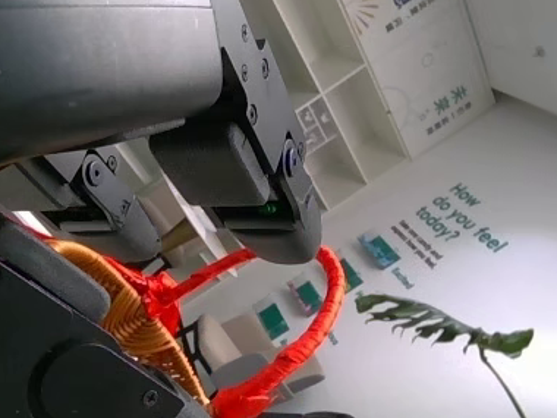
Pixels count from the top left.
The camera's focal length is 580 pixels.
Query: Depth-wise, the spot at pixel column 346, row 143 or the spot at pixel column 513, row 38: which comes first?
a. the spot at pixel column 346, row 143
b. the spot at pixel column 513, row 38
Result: b.
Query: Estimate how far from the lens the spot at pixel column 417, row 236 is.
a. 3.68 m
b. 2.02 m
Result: a.
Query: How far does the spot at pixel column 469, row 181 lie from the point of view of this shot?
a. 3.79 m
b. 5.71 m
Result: a.
